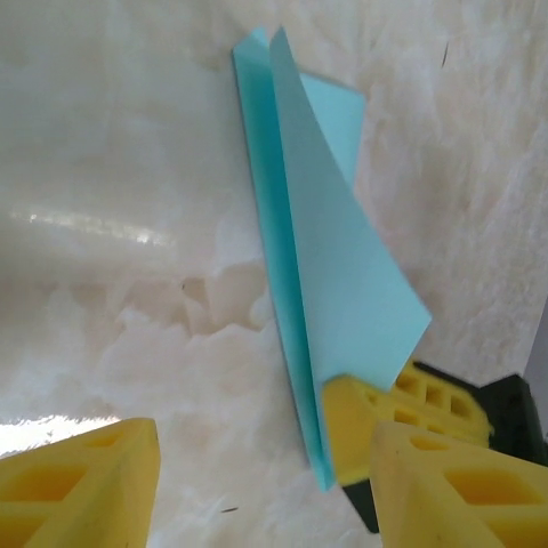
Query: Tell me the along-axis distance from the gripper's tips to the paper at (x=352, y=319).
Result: 0.060m
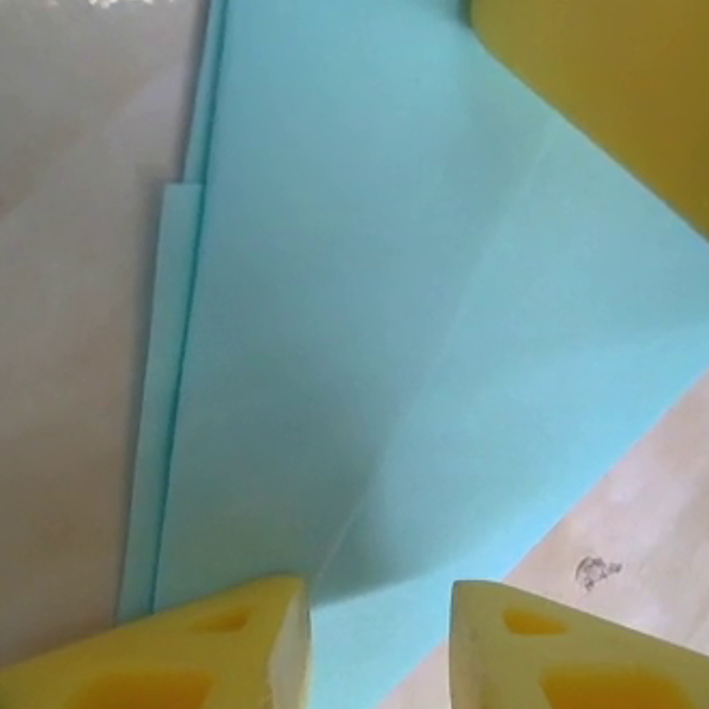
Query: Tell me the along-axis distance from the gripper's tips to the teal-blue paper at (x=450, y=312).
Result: 0.015m
